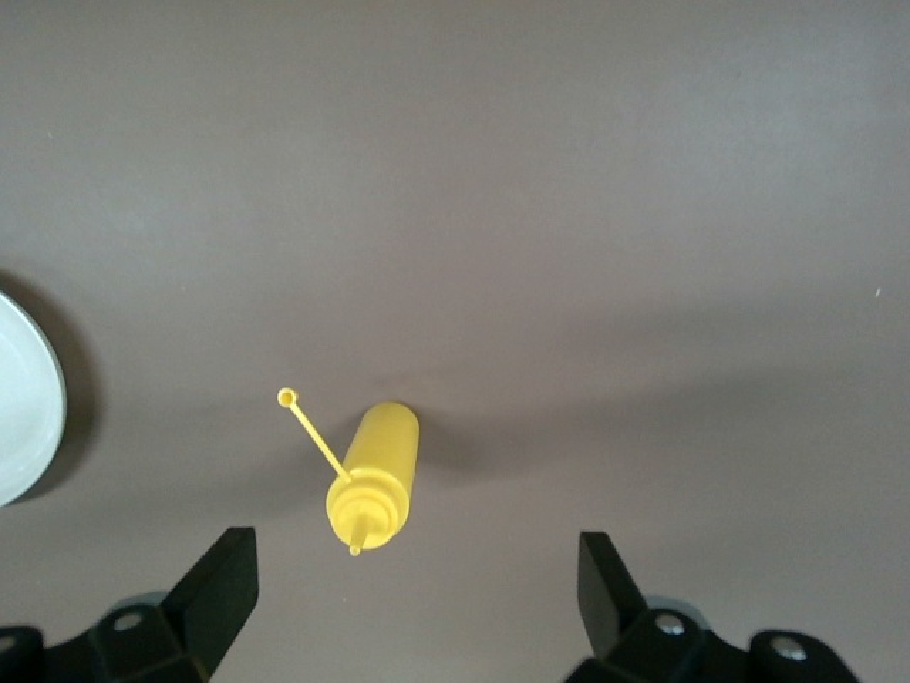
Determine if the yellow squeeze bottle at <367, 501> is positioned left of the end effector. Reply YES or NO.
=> YES
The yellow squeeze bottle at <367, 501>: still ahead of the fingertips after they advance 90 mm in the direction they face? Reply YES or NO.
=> YES
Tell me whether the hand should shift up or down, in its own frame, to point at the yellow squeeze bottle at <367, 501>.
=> down
